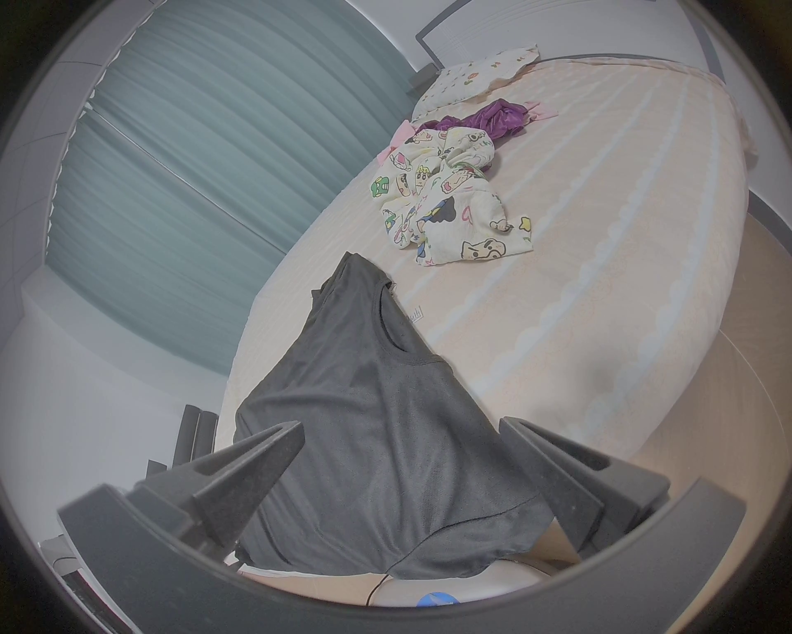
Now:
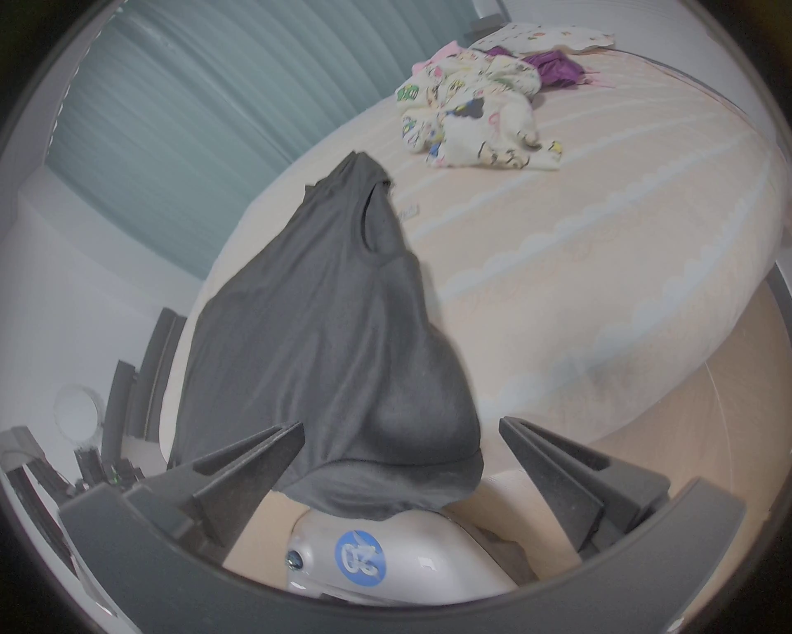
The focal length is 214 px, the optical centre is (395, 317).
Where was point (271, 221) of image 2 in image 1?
[284, 322]
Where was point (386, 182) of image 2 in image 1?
[389, 284]
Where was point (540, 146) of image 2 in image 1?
[511, 227]
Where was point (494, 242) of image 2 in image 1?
[494, 344]
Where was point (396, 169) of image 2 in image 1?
[391, 267]
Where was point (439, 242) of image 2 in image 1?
[450, 349]
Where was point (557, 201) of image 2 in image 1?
[538, 287]
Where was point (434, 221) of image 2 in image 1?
[440, 327]
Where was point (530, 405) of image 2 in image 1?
hidden
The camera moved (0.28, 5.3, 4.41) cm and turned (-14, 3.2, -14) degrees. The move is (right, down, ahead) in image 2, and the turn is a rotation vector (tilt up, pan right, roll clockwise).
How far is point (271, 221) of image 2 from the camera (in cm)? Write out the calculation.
Same point in image 1: (284, 322)
Lens distortion: too large to triangulate
Depth by eye ≈ 49.9 cm
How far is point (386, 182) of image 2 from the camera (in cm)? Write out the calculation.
Same point in image 1: (389, 284)
Lens distortion: too large to triangulate
Depth by eye ≈ 25.2 cm
